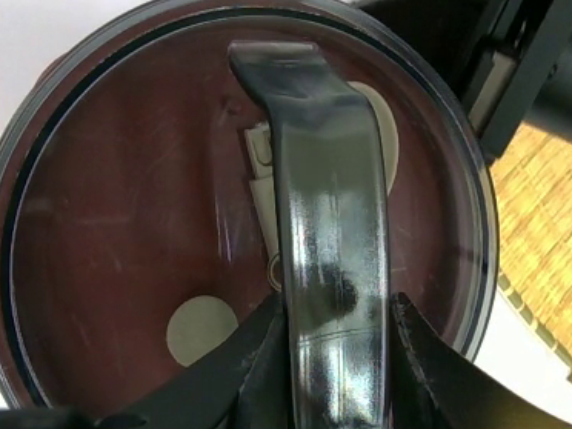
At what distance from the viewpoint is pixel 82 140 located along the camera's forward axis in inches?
5.95

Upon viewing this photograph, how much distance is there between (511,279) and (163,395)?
35.8 cm

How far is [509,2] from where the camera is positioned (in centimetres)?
19.3

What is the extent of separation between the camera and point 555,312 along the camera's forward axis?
1.360 ft

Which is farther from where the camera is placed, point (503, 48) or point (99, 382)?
point (503, 48)

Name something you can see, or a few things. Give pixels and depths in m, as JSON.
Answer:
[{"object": "glossy arched handle", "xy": [328, 216], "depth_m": 0.120}]

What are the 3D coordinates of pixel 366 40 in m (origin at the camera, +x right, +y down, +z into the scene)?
(0.022, -0.047, 0.164)

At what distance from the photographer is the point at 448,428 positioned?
0.222 ft

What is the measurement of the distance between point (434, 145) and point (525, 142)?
10.05 inches

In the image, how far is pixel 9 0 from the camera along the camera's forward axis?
11.47 inches

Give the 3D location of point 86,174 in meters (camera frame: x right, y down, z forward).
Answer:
(-0.049, -0.010, 0.152)

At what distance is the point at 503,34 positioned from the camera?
0.652 ft

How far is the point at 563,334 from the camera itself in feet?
1.36

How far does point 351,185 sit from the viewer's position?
12.2 cm

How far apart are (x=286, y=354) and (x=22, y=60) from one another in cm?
23.5

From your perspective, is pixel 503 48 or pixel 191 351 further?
pixel 503 48

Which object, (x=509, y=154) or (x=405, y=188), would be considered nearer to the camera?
(x=405, y=188)

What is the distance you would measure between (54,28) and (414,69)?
0.20 meters
